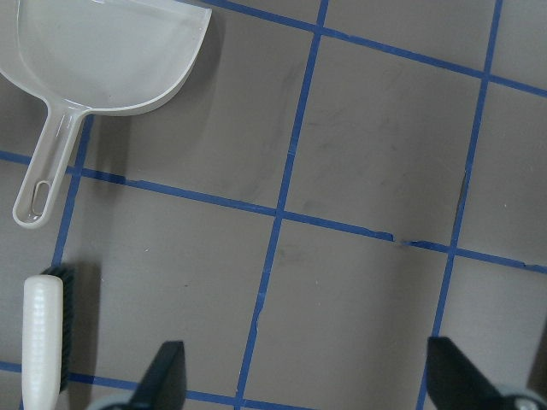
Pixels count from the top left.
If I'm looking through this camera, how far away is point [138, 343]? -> roughly 0.472 metres
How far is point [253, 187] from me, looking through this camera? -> roughly 0.489 metres
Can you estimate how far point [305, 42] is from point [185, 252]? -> roughly 0.301 metres
